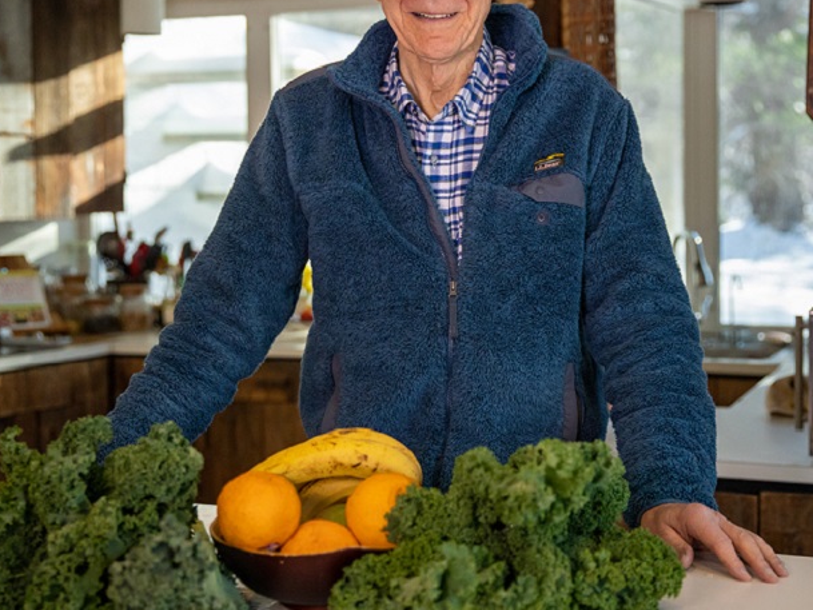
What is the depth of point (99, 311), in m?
5.39
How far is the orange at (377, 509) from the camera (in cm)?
133.8
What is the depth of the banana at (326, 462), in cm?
144.6
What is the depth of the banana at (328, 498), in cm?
146.9
